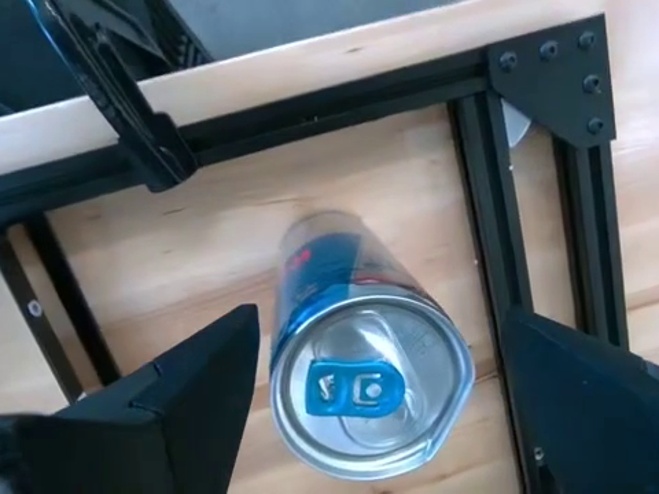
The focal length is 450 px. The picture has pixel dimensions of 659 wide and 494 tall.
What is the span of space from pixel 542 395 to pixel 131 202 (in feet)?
0.679

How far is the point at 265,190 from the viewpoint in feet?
0.768

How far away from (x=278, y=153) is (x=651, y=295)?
23.7cm

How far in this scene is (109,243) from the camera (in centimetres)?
23.1

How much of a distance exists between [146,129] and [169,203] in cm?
5.1

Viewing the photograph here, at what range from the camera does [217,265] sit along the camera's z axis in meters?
0.240

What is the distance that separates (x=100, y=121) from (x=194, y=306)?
0.335 ft

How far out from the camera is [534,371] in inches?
3.44

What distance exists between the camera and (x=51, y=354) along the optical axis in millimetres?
195

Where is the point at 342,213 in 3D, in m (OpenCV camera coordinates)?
(0.007, -0.018, 0.240)

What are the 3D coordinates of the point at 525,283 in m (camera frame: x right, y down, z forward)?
(0.111, 0.021, 0.246)

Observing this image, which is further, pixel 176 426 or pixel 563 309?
pixel 563 309

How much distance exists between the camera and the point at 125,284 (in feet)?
0.778

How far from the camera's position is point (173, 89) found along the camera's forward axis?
212 mm

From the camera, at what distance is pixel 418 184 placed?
0.793 feet

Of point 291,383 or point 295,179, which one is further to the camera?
point 295,179

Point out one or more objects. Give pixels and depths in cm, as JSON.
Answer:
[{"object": "slim blue-and-silver can", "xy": [365, 378], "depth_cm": 11.1}]

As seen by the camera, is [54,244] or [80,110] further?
[54,244]
